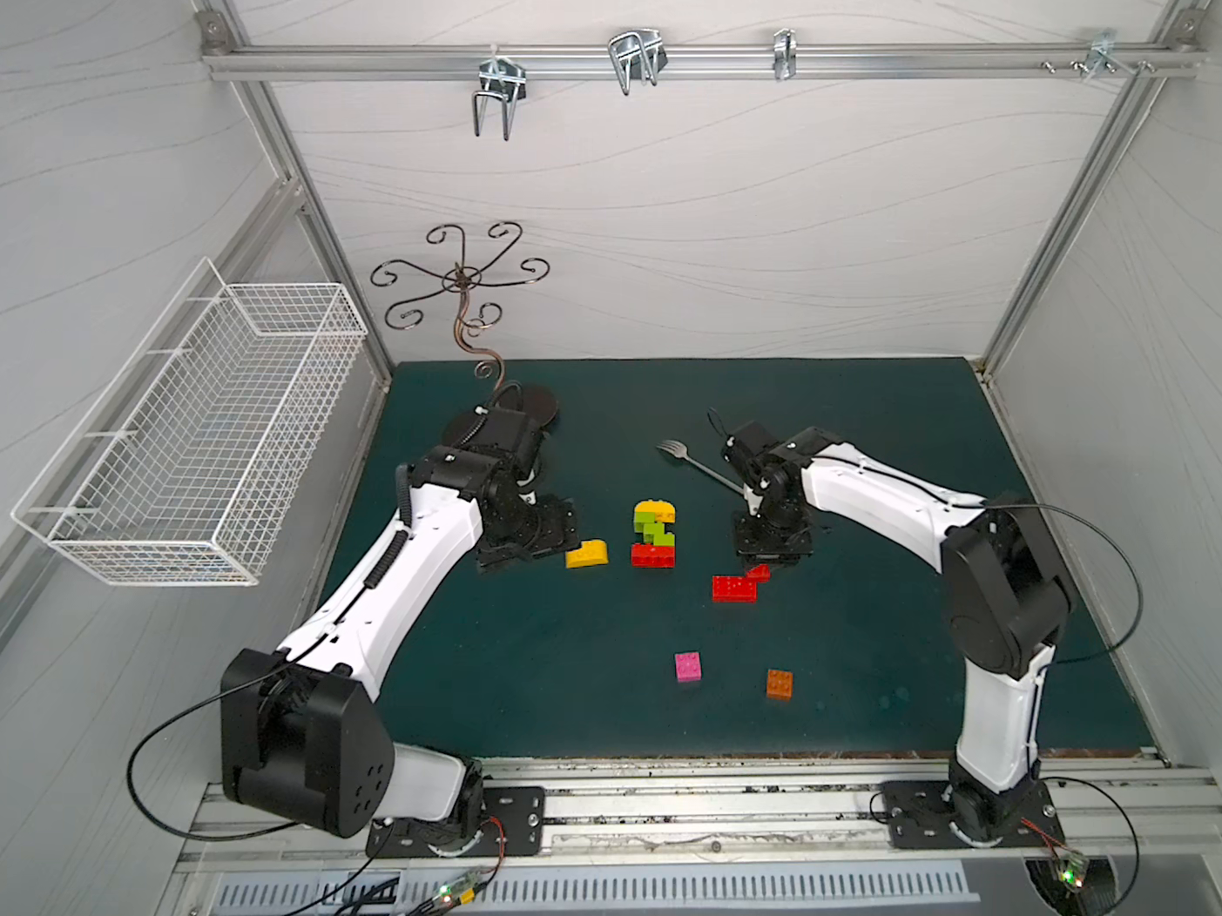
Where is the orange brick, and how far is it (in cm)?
(779, 682), 84.1 cm
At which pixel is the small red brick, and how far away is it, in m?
(645, 555), 0.959 m
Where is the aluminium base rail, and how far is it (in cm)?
(1121, 810), 68.7 cm
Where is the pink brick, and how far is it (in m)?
(689, 666), 0.857 m
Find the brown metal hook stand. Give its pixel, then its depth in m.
(536, 407), 1.139 m
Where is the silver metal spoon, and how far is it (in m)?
(669, 446), 1.107 m
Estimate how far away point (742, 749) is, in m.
0.81
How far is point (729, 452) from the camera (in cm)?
79.7
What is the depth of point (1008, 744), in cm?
60.1
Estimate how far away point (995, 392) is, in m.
1.27
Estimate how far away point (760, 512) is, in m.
0.79
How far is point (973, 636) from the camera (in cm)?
52.8
